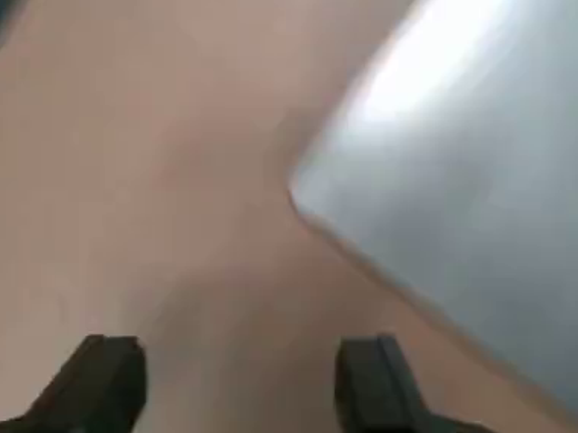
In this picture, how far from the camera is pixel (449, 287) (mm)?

252 millimeters.

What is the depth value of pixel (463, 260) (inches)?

9.8 inches.

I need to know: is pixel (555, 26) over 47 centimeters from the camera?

No.

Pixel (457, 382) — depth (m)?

0.263 meters.

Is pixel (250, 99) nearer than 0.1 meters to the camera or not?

No.

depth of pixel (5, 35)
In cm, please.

23.7 centimeters.

